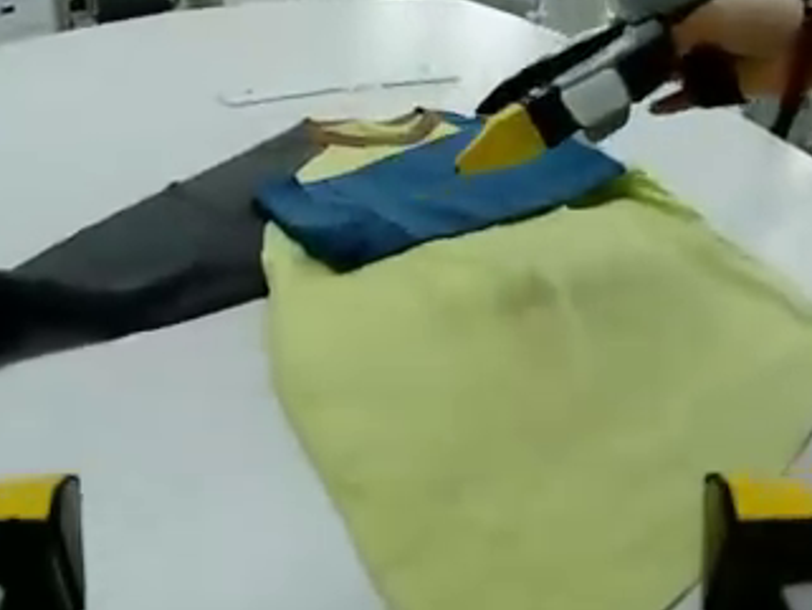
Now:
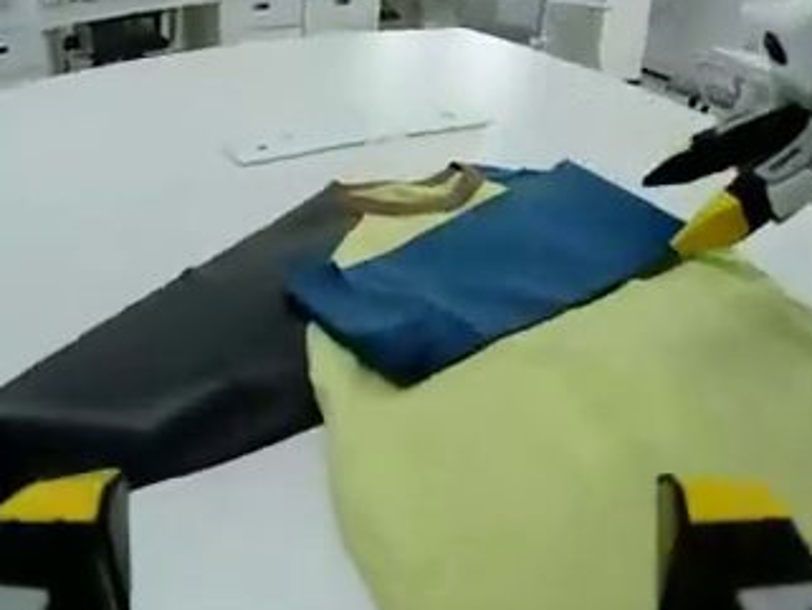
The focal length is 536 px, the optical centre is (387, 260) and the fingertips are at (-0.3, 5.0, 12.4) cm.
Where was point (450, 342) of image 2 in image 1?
[384, 240]
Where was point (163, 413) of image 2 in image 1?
[139, 284]
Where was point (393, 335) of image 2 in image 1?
[337, 231]
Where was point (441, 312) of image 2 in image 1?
[381, 219]
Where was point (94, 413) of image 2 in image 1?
[82, 283]
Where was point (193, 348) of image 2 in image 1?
[170, 239]
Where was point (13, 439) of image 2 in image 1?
[17, 297]
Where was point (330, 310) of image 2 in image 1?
[286, 211]
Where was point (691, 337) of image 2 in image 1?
[619, 263]
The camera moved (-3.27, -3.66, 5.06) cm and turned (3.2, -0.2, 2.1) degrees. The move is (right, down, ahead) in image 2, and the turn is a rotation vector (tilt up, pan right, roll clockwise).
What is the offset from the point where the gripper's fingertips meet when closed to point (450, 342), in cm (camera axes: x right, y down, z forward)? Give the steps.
Same point in image 1: (384, 240)
Lens distortion: small
Without the rotation = (384, 240) rotated by (-3.2, 0.2, -2.1) degrees = (386, 270)
Disparity in y = 270 - 342 = -72 px
Pixels from centre = 270 - 260 = 10 px
Depth = (focal length · move down - pixels from centre · move ahead) / disparity = (536 · (-3.66) - 10 · 5.06) / (-72) = (-1961.76 - 50.6) / (-72) = -2012.36 / (-72) = 27.9 cm
Right of the camera = (x - centre x) · depth / focal length = (450 - 387) · 27.9 / 536 = 3.3 cm
Down from the camera = (y - centre y) · depth / focal length = (342 - 260) · 27.9 / 536 = 4.3 cm
From the fingertips = (right, down, depth) - fingertips = (3.3, 4.3, 27.9) - (-0.3, 5.0, 12.4) = (3.6, -0.7, 15.5) cm
Between the fingers? no
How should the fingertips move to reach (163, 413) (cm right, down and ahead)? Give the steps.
Same point in image 1: (139, 284)
Lens distortion: too large to triangulate
Depth by eye ≈ 22.3 cm
Right of the camera ≈ -10.3 cm
Down from the camera ≈ 7.0 cm
From the fingertips = (right, down, depth) - fingertips = (-10.3, 7.0, 22.3) - (-0.3, 5.0, 12.4) = (-10.0, 2.0, 9.9) cm
Between the fingers? no
